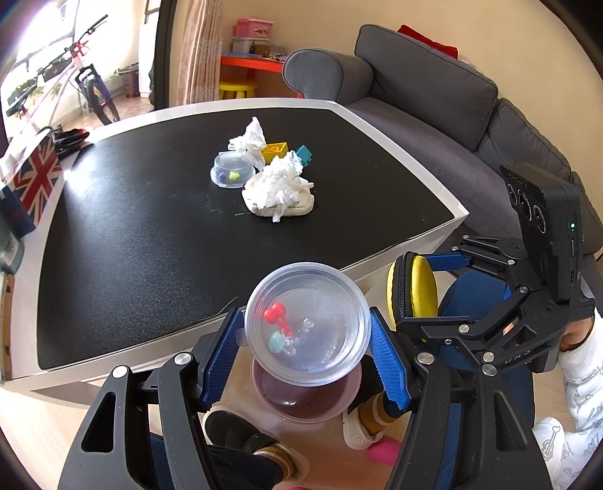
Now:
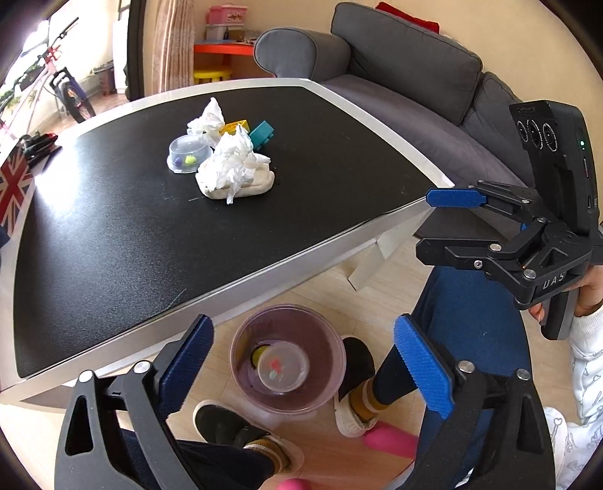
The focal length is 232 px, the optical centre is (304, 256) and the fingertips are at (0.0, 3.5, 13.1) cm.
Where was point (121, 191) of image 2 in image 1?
[164, 198]
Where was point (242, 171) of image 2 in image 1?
[290, 193]
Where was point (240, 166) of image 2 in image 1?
[288, 189]
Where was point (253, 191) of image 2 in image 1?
[297, 212]
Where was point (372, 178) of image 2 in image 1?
[397, 206]
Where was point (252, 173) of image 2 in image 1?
[297, 196]
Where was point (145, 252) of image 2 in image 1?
[193, 260]
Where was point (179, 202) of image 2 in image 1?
[225, 215]
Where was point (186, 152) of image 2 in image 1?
[231, 169]
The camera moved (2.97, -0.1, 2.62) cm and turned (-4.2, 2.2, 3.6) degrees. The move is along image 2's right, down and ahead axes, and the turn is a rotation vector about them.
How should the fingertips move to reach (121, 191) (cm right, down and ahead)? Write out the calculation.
In image 1: (164, 198)
Lens distortion: too large to triangulate
Estimated depth ≈ 20.2 cm
Right of the camera ≈ -21.4 cm
Down from the camera ≈ -7.6 cm
Offset = (right, down, depth) - fingertips = (-21.4, -7.6, 20.2) - (0.0, 3.5, 13.1) = (-21.4, -11.1, 7.1) cm
Between the fingers? no
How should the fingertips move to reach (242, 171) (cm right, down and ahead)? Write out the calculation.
In image 1: (290, 193)
Lens distortion: too large to triangulate
Estimated depth ≈ 20.1 cm
Right of the camera ≈ -5.8 cm
Down from the camera ≈ -7.9 cm
Offset = (right, down, depth) - fingertips = (-5.8, -7.9, 20.1) - (0.0, 3.5, 13.1) = (-5.8, -11.4, 7.0) cm
Between the fingers? no
